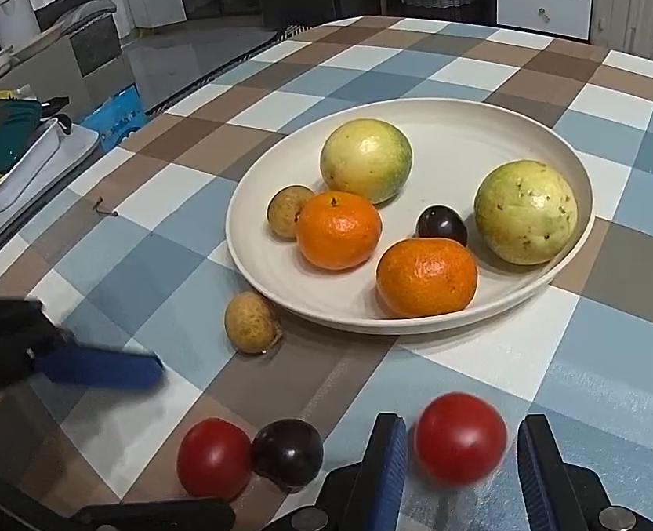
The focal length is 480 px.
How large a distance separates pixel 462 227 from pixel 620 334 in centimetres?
9.0

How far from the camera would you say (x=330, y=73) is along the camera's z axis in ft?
1.515

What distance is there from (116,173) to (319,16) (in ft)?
7.505

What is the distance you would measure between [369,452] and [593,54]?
50.0 cm

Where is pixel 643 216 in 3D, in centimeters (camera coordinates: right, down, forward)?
(18.0, -3.3, 23.5)

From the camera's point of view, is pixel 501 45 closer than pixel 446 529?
No

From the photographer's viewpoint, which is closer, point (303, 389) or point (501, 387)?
point (501, 387)

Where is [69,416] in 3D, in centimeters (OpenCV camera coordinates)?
(-14.2, 7.2, 22.2)

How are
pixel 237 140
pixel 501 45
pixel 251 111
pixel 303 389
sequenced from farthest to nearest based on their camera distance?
pixel 501 45 > pixel 251 111 > pixel 237 140 > pixel 303 389

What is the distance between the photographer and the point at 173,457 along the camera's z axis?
7.56 inches

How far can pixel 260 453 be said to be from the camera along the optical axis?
0.165 meters

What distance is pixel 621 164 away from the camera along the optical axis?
0.274m

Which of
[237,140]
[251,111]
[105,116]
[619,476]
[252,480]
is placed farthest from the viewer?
[105,116]

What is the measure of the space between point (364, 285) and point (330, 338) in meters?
0.032

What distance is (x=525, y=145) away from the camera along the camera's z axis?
277 mm

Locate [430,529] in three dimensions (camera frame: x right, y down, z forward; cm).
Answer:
(3.2, 9.2, 14.8)

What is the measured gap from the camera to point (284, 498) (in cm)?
16.8

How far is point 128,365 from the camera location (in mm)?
191

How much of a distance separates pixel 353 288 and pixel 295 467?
3.87 inches

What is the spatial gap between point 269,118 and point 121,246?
17.0 cm

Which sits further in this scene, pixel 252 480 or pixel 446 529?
pixel 252 480

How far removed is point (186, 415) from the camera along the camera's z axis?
0.207 m

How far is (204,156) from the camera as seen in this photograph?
15.02 inches
